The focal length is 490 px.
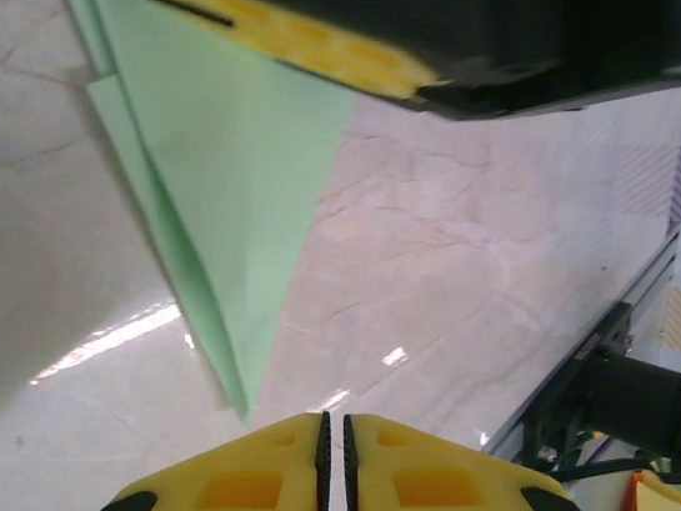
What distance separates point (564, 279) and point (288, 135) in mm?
258

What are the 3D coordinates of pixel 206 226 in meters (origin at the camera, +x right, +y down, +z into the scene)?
(-0.034, -0.007, 0.124)

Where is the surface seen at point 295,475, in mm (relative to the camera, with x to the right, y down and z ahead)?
(-6, 30, 66)

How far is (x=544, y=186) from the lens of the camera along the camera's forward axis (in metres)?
0.27

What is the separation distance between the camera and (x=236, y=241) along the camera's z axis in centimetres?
13.2

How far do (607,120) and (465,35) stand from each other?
319 millimetres

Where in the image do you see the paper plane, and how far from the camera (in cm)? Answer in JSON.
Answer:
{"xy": [233, 176], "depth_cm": 12.7}

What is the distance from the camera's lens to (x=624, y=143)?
0.37m

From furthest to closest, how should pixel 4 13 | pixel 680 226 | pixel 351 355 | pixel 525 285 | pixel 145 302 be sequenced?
pixel 680 226 → pixel 525 285 → pixel 351 355 → pixel 145 302 → pixel 4 13

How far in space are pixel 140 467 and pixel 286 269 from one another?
65 millimetres

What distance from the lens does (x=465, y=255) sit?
8.85 inches

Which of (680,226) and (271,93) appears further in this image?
(680,226)

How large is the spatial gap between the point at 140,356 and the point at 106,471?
0.095ft

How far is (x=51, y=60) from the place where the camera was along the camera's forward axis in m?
0.09

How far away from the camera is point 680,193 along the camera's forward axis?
1.892 ft

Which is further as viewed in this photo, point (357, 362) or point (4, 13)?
point (357, 362)

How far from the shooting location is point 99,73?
9.9 centimetres

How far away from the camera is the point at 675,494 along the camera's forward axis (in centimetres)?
66.0
